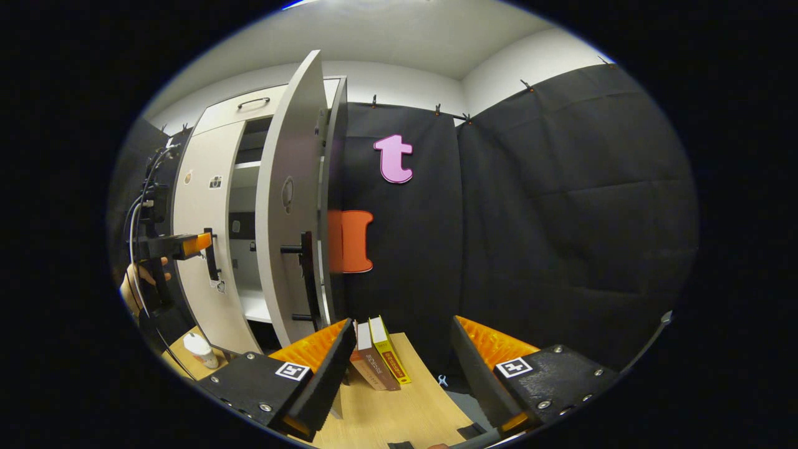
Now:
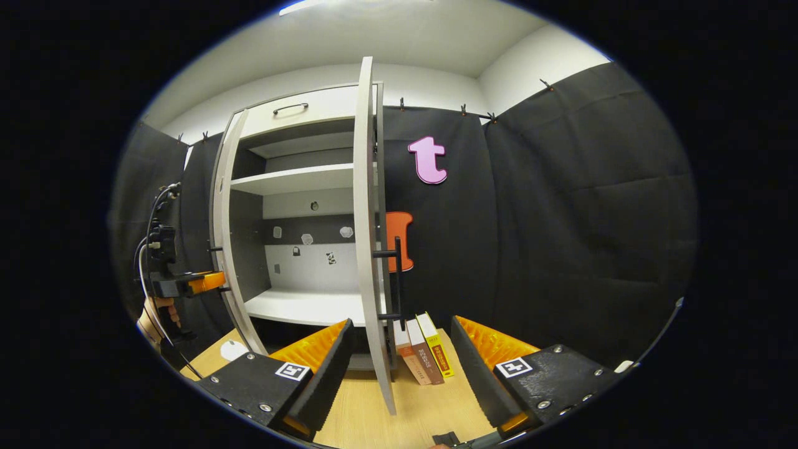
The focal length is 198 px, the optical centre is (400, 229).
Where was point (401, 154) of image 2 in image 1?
[366, 151]
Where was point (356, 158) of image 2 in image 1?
[266, 149]
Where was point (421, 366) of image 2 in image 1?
[372, 371]
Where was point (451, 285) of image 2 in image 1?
[411, 288]
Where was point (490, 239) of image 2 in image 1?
[455, 242]
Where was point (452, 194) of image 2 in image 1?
[417, 194]
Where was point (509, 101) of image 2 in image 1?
[487, 102]
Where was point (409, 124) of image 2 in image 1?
[378, 121]
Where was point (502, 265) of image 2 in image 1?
[467, 269]
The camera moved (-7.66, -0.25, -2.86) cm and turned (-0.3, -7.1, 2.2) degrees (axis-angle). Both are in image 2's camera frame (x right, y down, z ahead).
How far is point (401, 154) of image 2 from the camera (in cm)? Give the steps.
In image 1: (366, 151)
Lens distortion: too large to triangulate
Estimated depth ≈ 97.6 cm
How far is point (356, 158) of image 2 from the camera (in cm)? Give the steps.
In image 1: (266, 149)
Lens distortion: too large to triangulate
Estimated depth ≈ 20.6 cm
